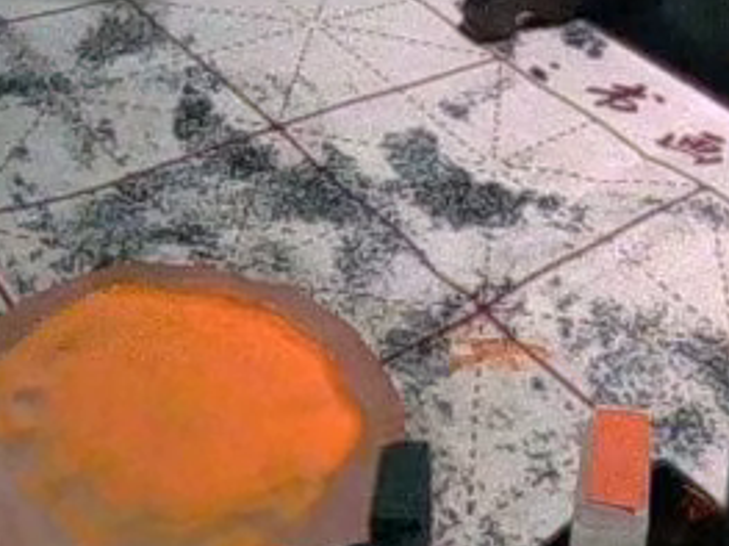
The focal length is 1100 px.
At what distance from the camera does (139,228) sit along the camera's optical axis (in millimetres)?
312

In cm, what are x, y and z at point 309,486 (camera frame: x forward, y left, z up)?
(23.2, 1.0, -4.3)

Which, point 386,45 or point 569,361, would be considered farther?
point 386,45

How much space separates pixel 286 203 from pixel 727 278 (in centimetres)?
13.1

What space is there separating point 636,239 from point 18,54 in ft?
0.691

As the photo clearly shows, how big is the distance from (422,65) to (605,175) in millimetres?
83

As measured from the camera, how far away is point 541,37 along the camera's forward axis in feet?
1.363

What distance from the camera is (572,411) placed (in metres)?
0.273

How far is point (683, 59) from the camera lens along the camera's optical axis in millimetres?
412

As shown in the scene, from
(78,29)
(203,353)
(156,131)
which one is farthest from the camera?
(78,29)

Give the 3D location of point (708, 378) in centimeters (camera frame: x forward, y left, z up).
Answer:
(28.4, -9.1, -2.8)

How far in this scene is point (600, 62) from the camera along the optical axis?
0.404 metres

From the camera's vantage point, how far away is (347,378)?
25.3 centimetres

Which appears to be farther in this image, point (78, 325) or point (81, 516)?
point (78, 325)

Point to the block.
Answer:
(613, 503)

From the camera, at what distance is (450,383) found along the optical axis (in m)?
0.278

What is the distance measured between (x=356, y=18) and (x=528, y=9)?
0.066 meters

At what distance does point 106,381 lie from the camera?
0.250m
